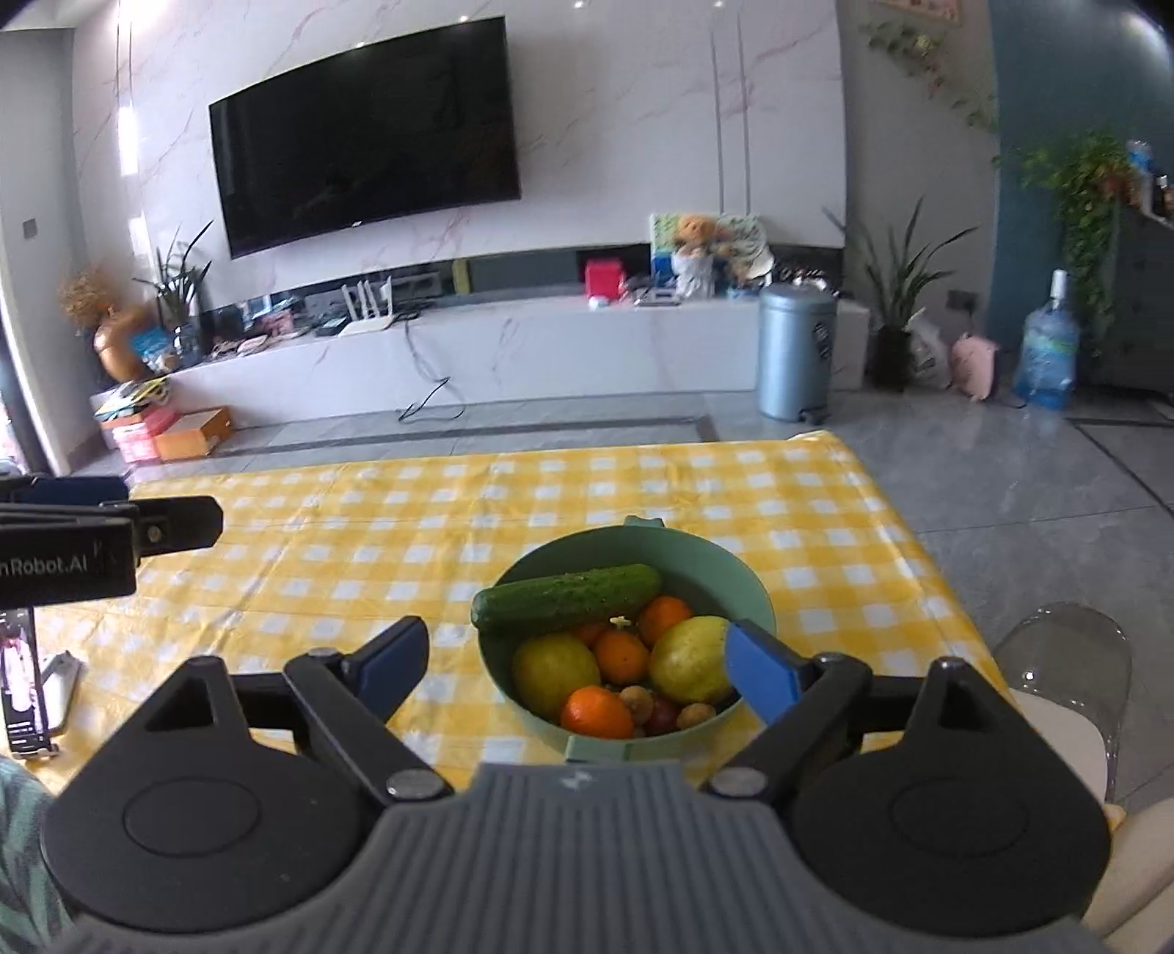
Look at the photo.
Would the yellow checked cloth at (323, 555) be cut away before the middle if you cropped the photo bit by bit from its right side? No.
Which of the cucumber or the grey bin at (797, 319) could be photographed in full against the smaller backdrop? The cucumber.
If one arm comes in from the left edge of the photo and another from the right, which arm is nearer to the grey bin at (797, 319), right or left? Right.
